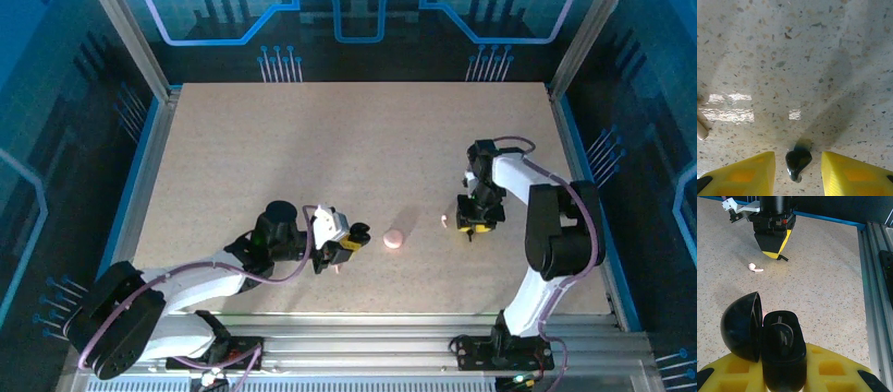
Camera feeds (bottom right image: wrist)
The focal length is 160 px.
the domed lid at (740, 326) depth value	0.06 m.
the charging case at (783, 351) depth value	0.06 m.
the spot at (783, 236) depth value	0.30 m.
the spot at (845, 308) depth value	0.29 m.
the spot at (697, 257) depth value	0.34 m.
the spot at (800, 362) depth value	0.06 m.
